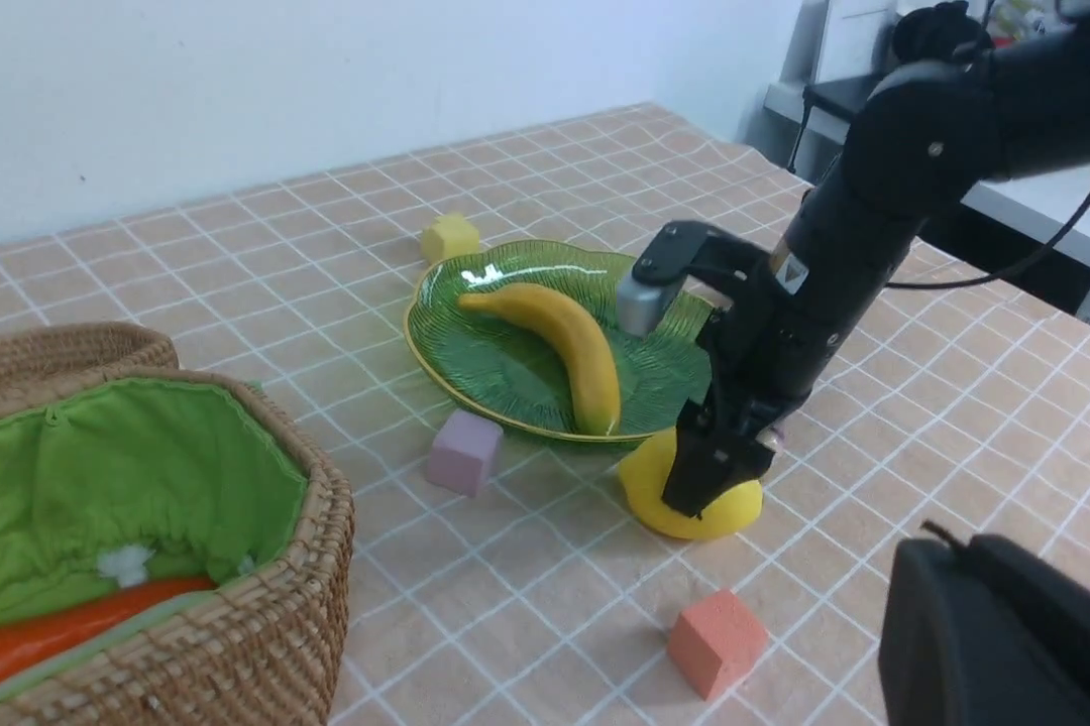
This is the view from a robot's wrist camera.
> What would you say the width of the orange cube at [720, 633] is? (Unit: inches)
approx. 2.1 in
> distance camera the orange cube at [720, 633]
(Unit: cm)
approx. 48.0 cm
